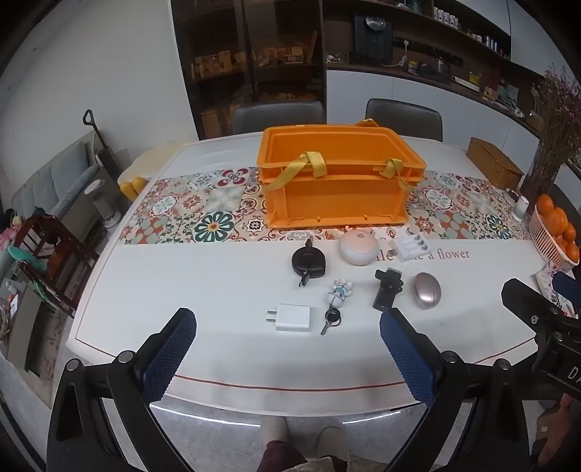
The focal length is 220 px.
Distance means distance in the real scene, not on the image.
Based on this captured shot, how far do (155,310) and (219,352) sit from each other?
14.9cm

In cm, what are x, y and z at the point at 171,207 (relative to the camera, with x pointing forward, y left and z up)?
(52.7, 30.9, 10.5)

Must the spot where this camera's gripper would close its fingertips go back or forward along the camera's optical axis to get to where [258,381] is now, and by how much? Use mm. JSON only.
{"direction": "forward", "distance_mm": 130}

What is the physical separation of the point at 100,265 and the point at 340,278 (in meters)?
0.554

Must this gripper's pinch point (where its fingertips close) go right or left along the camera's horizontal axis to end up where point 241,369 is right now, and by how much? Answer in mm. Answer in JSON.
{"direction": "left", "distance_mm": 64}

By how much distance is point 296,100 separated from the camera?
782 mm

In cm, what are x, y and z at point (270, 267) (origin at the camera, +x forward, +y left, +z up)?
(38.3, 3.0, -3.4)

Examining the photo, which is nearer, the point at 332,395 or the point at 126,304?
the point at 332,395

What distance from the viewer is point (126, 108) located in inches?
49.62

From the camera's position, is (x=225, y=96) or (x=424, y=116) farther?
(x=225, y=96)

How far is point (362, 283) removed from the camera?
13.70 inches

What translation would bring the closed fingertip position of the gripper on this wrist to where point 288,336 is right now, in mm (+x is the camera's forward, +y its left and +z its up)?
(171, -1, -93)

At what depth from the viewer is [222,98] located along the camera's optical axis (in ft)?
4.096

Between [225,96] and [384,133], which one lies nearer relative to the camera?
[384,133]

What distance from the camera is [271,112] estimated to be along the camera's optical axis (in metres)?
0.782

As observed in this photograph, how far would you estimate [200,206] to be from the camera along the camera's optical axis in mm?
515

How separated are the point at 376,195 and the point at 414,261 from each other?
142 millimetres

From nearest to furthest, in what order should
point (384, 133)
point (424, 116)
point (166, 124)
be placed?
point (384, 133) → point (424, 116) → point (166, 124)

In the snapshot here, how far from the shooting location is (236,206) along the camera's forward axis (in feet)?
1.646

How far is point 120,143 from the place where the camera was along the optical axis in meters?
1.510

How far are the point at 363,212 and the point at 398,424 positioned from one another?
3.147 ft

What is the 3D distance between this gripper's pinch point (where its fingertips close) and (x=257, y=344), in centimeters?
20.0

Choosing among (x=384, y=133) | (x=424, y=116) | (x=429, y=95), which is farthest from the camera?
(x=429, y=95)

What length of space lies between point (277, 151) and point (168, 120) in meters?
1.595

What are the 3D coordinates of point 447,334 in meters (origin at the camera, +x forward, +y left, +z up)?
(0.269, -0.255, -0.139)

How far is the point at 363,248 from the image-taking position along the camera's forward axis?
35.7 centimetres

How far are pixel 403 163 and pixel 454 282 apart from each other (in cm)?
23.7
